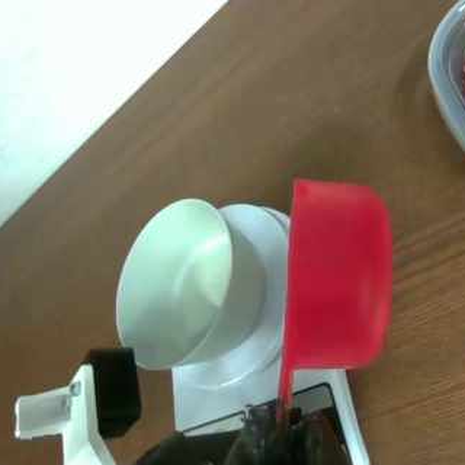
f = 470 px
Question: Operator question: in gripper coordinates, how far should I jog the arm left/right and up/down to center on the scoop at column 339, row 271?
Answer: right: 9 mm, up: 28 mm

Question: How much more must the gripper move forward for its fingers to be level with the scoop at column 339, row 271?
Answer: around 17 mm

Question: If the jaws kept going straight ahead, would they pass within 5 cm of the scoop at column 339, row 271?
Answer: yep

